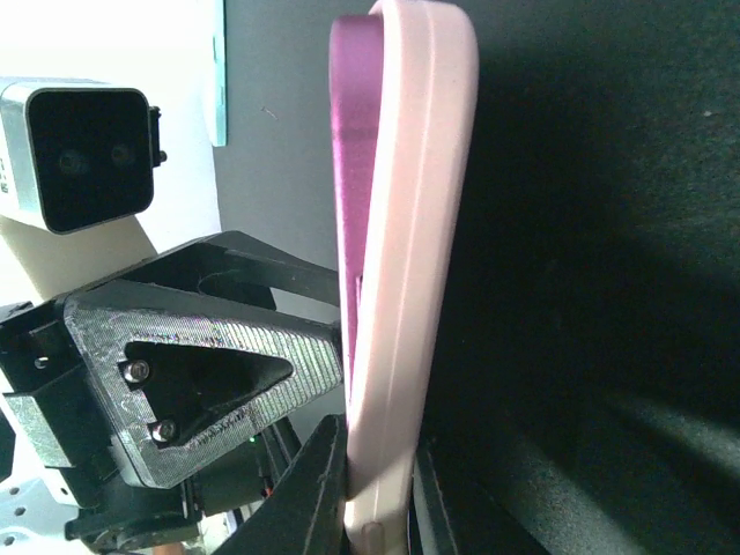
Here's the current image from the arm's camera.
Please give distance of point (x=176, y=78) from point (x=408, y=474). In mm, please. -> 625 mm
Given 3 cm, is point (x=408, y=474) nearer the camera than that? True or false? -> False
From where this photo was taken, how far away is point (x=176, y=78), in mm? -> 571 mm
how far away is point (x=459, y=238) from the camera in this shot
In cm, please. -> 11 cm
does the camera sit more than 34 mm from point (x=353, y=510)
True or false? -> True
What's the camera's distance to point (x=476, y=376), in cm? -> 11 cm
